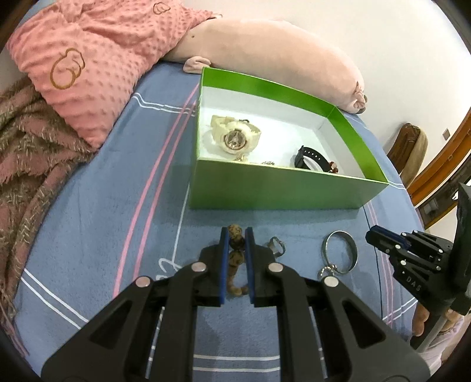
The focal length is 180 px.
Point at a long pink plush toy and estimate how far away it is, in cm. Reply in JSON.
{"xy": [280, 52], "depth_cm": 36.1}
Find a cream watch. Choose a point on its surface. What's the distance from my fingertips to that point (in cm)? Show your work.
Where the fingertips would meet: pixel (235, 234), depth: about 13.1 cm
Cream watch: pixel (238, 137), depth: about 21.5 cm
Ahead = object depth - fingertip depth = 21.5 - 13.1 = 8.4 cm
Right of the fingertips: about 0.3 cm
Down from the fingertips: about -9.5 cm
Total distance = sqrt(ahead^2 + right^2 + down^2) = sqrt(8.4^2 + 0.3^2 + (-9.5)^2) = 12.7 cm
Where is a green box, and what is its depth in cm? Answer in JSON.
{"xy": [291, 118], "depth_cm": 33.1}
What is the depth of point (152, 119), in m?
0.239
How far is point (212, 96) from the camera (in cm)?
27.7
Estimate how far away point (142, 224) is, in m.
0.153
